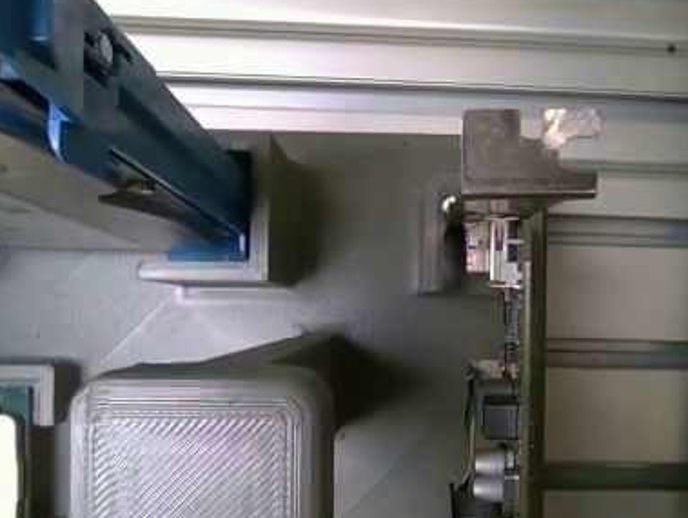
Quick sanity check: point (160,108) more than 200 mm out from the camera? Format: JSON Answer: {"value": false}
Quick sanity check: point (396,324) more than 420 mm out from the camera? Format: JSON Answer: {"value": false}
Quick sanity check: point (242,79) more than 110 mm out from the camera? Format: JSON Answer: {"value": true}
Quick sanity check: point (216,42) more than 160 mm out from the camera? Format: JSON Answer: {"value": true}
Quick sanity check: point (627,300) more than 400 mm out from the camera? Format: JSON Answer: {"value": false}
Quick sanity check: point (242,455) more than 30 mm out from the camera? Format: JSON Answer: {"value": true}
